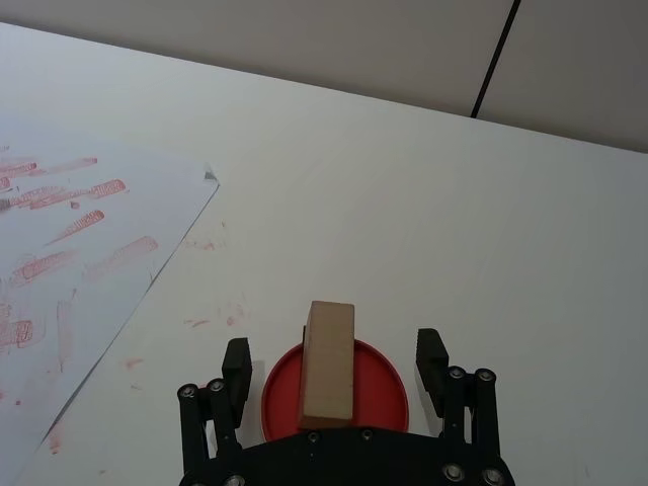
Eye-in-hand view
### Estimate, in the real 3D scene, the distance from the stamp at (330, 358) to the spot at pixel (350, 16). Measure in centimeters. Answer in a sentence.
I get 27.9 cm.

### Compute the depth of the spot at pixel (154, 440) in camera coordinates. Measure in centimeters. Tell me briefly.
Roughly 18.3 cm from the viewpoint.

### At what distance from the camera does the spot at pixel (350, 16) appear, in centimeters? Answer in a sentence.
The camera is 32.2 cm from the spot at pixel (350, 16).

